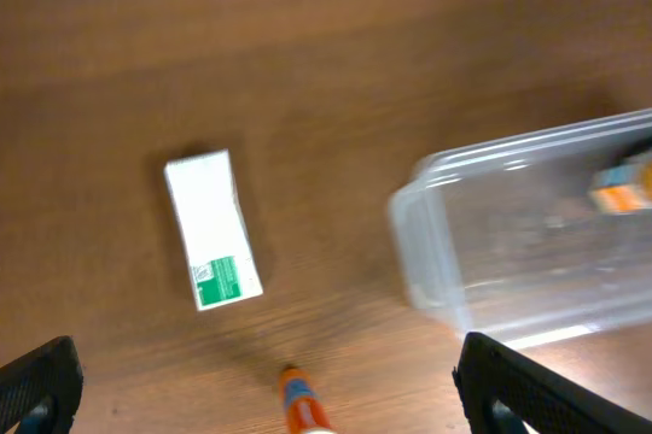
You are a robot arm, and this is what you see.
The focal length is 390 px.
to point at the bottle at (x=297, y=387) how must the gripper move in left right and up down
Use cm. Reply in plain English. 1.9 cm to the right and 17.0 cm down should do it.
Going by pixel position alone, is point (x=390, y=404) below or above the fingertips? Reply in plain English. Point (x=390, y=404) appears below the fingertips in the picture.
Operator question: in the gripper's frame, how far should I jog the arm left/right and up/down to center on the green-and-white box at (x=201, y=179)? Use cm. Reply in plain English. In the tool frame, pointing the fingers straight at the green-and-white box at (x=201, y=179) calls for a shift of 5.7 cm to the left and 3.9 cm down.
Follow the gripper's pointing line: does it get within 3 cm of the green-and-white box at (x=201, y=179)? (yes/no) no
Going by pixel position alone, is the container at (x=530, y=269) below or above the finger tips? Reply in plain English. The container at (x=530, y=269) appears above the finger tips in the image.
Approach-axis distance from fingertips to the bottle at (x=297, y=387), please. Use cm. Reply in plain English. 13.5 cm from the fingertips.
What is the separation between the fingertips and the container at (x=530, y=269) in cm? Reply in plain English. About 34.4 cm from the container at (x=530, y=269).
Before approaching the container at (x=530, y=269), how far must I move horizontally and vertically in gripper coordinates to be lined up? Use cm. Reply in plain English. The alignment correction needed for the container at (x=530, y=269) in gripper coordinates is 23.2 cm to the right and 12.3 cm down.
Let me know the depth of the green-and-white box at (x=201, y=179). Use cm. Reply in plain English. 31.5 cm.
